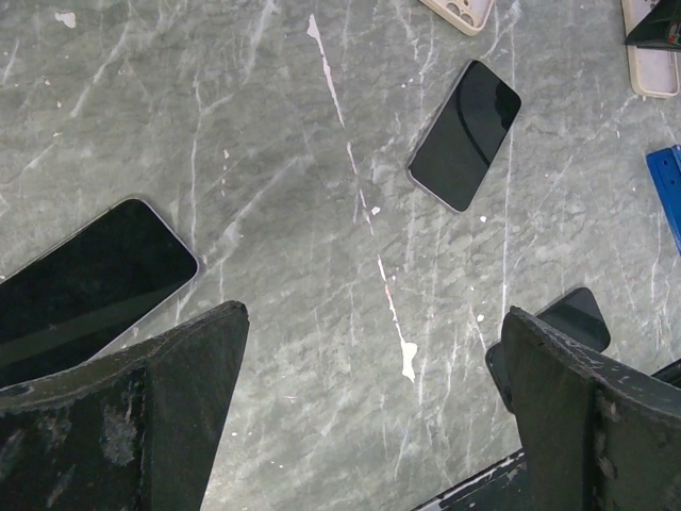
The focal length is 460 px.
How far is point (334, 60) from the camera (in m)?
0.397
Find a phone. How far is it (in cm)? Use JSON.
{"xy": [457, 151], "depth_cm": 43.4}
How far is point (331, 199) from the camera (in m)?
0.385
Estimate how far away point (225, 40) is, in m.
0.360
